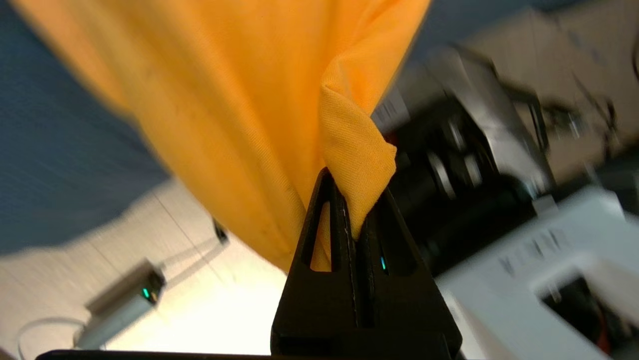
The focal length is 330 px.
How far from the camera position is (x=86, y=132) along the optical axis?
17.4 cm

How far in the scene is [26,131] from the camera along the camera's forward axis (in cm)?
16.4

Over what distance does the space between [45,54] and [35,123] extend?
0.04 m

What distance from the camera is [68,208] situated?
199 millimetres

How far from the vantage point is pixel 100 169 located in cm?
19.0

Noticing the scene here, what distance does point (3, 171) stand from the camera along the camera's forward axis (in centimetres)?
17.1

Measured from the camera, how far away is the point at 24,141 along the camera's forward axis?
6.55 inches

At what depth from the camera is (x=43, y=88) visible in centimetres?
15.6

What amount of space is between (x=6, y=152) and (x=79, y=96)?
49mm

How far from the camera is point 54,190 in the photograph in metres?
0.19

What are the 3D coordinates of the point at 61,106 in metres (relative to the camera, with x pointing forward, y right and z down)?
(0.163, -0.131, -0.041)

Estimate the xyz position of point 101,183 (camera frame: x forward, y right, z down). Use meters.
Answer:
(0.197, -0.134, -0.002)

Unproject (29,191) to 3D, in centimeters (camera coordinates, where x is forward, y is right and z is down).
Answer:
(18.2, -16.5, 0.3)

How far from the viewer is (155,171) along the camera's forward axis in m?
0.21
